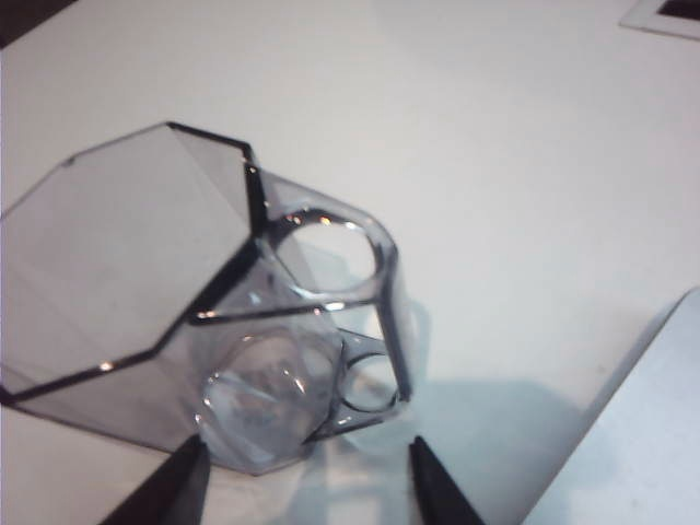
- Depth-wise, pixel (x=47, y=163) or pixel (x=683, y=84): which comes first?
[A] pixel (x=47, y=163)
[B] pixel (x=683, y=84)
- [B]
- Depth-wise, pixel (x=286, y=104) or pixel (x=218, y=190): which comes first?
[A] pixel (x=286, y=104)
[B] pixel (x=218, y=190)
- [B]
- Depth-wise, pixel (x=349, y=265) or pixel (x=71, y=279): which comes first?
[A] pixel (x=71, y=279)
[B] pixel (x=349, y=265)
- [A]
